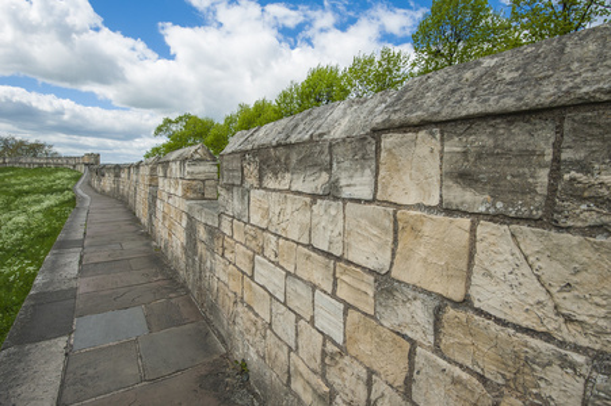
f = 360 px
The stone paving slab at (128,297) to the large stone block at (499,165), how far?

2990 mm

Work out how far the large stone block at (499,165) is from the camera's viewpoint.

1130 mm

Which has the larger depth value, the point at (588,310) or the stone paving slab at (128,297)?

the stone paving slab at (128,297)

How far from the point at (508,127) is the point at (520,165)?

123 mm

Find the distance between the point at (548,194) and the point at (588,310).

348 mm

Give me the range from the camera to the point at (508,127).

1113 mm

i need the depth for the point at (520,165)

1099 mm

